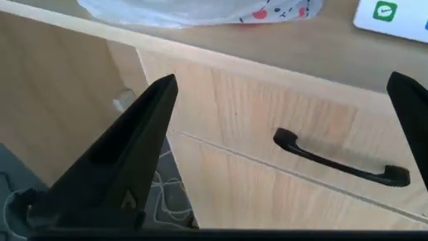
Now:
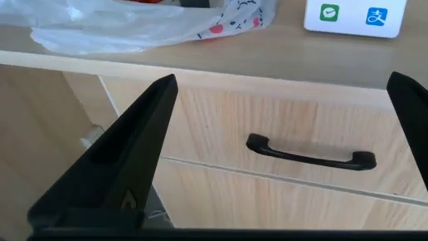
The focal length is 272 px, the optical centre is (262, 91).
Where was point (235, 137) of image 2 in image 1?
[263, 129]
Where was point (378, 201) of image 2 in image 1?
[403, 219]
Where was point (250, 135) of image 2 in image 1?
[279, 129]
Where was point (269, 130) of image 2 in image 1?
[300, 127]
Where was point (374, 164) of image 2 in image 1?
[407, 183]
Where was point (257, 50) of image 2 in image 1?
[299, 42]
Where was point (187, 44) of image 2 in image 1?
[227, 27]
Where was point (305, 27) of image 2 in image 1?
[355, 23]
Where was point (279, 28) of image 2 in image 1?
[326, 21]
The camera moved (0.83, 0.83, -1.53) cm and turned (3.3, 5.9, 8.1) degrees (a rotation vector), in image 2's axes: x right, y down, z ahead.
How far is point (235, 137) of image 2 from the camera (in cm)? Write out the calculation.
Match in image 1: (263, 129)
Lens distortion: small
Without the rotation = (263, 129) rotated by (-3.3, -5.9, -8.1) degrees = (241, 147)
Parallax in y = 147 − 137 = 10 px
Pixels from centre = 147 − 91 = 56 px
Depth = (focal length × move down − pixels from centre × move ahead) ÷ parallax = (272 × 0.83 − 56 × (-1.53)) ÷ 10 = (225.76 − (-85.68)) ÷ 10 = 311.44 ÷ 10 = 31.1 cm
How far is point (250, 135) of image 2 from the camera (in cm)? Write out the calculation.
Match in image 1: (279, 129)
Lens distortion: small
Without the rotation = (279, 129) rotated by (-3.3, -5.9, -8.1) degrees = (257, 144)
Parallax in y = 144 − 135 = 9 px, too small to triangulate
Estimated depth ≈ 31.0 cm
